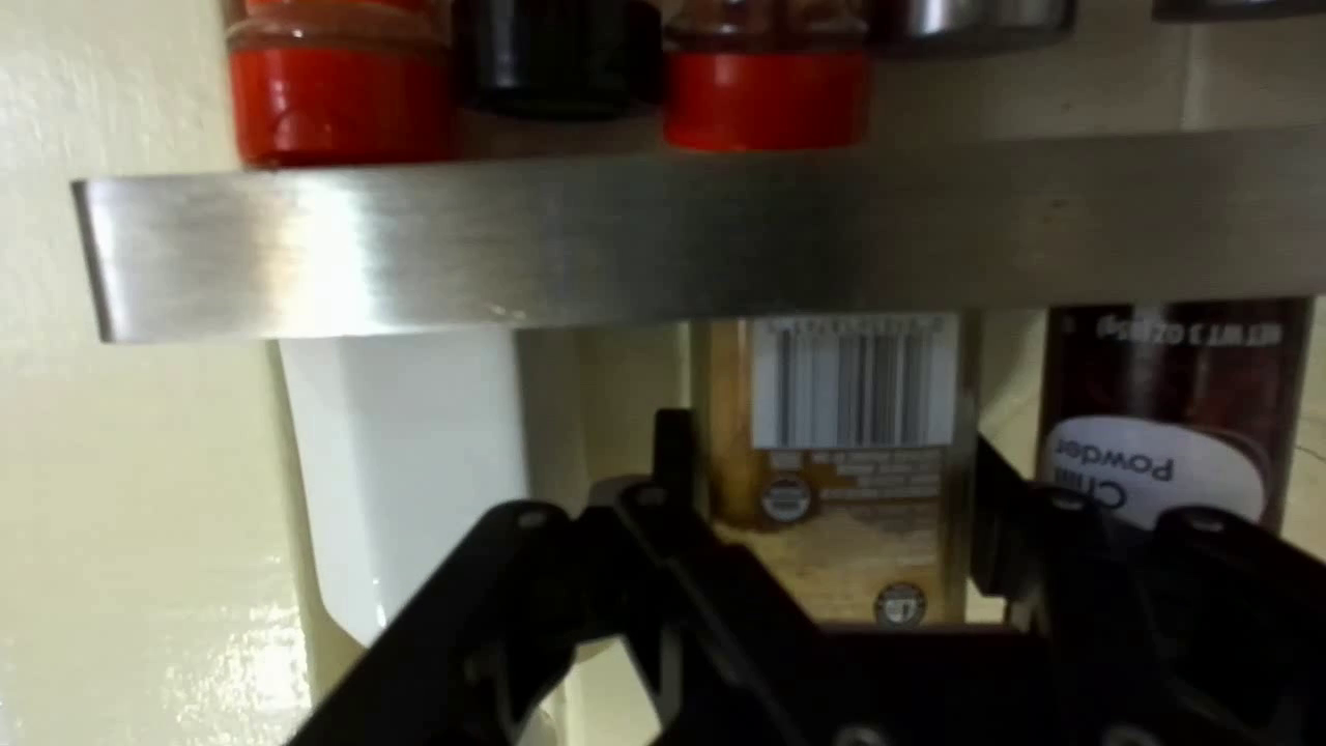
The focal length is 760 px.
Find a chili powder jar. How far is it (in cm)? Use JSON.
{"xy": [1149, 457], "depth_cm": 13.6}
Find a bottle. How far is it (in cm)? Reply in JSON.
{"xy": [845, 518], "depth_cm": 13.3}
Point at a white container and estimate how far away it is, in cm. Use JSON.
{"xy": [414, 457], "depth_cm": 14.5}
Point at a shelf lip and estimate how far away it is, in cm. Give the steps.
Location: (622, 242)
Opposite edges: (698, 156), (705, 317)
Size in the image = sqrt((705 - 698)**2 + (317 - 156)**2) = 161 px
Real size ~ 2.4 cm
Depth = focal length * real size / size in the image = 760 * 2.4 / 161 = 11.3 cm
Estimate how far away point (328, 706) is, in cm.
8.1
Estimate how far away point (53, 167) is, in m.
0.177
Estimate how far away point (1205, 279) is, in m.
0.117
